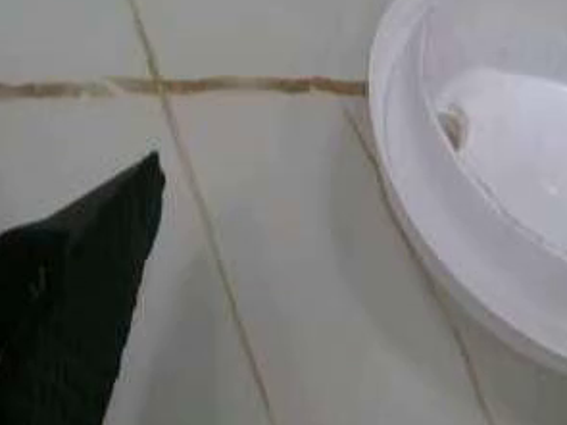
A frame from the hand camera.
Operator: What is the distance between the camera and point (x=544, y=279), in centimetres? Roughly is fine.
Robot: 11 centimetres
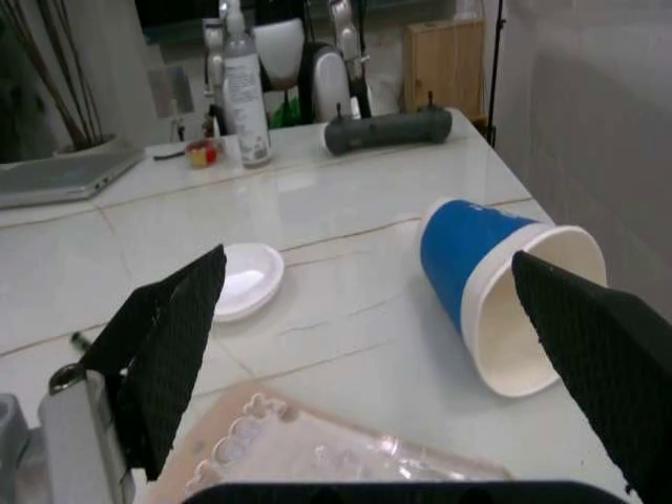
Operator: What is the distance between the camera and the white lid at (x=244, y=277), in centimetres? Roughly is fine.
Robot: 34 centimetres
